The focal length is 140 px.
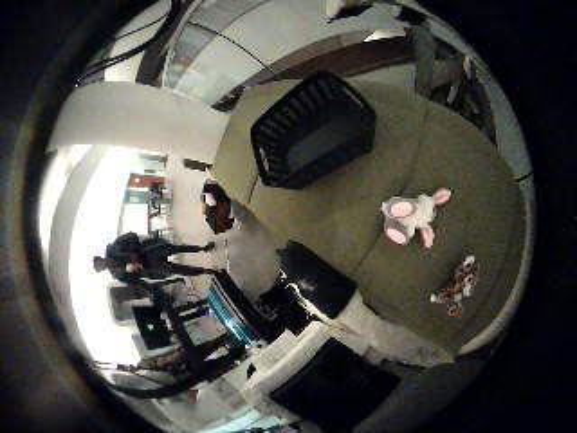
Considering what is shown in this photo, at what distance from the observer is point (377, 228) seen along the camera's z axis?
1.176 feet

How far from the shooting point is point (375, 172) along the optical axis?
357 mm

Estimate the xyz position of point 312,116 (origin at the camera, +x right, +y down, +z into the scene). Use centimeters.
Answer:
(10.4, -38.9, 46.7)

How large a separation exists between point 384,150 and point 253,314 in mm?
610

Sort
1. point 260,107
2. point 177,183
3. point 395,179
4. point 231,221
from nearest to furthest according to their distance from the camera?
point 395,179
point 260,107
point 231,221
point 177,183

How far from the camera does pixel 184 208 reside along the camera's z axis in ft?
9.97

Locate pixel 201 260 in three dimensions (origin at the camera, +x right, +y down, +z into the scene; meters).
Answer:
(-1.616, 0.891, 2.224)

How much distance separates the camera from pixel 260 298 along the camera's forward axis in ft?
1.05

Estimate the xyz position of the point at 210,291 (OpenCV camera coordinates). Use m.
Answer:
(-0.271, 0.275, 0.399)

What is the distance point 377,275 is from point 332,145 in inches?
17.80

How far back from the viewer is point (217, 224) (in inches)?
47.47

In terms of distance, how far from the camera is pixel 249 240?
1.38m

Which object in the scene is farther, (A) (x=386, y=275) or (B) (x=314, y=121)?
(B) (x=314, y=121)

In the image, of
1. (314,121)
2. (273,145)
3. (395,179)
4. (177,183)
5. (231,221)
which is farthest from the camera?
(177,183)

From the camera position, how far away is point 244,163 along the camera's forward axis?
2.358 ft

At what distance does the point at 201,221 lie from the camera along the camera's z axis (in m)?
2.24

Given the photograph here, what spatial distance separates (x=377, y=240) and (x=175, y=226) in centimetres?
516.6

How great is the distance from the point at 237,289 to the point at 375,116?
0.58m

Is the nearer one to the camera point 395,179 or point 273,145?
point 395,179

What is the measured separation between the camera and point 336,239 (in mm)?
431

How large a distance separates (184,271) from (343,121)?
7.082 ft

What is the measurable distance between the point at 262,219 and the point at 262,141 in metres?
0.35

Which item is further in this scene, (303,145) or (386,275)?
(303,145)
